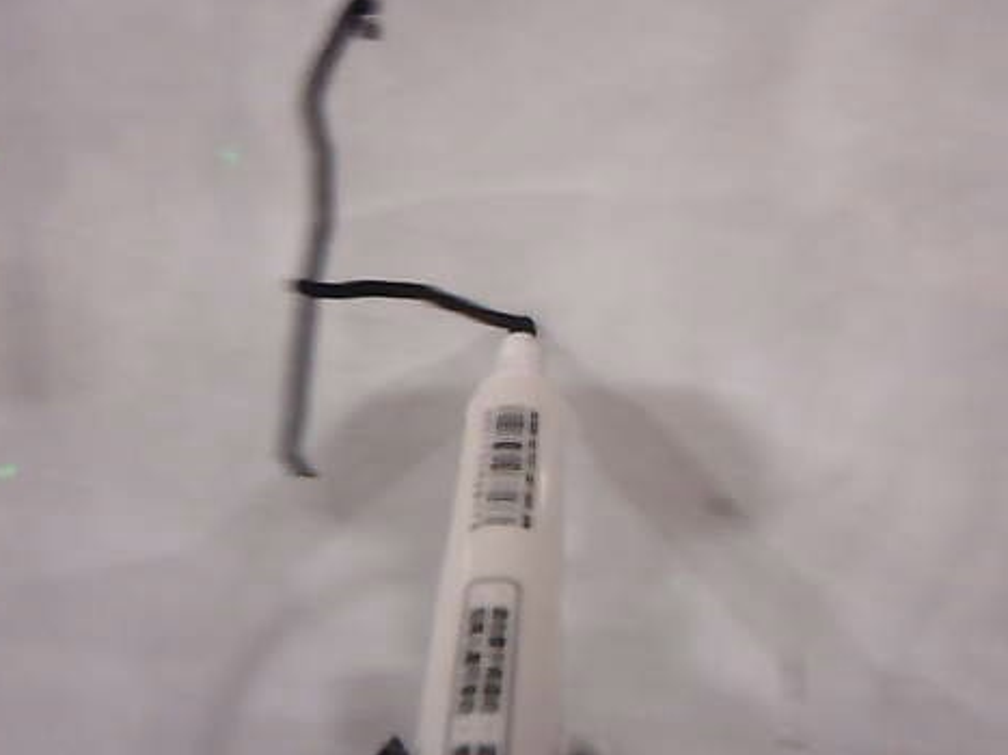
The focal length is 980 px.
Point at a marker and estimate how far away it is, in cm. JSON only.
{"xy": [491, 613], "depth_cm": 10.9}
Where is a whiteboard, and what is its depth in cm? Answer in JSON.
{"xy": [905, 201], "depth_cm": 15.3}
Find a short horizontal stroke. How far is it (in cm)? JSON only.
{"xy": [411, 294], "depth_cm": 16.6}
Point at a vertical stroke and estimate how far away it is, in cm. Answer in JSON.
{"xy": [316, 225], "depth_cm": 16.3}
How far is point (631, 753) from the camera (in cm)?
20.2
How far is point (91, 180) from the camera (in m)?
0.163
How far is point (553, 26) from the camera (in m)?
0.147
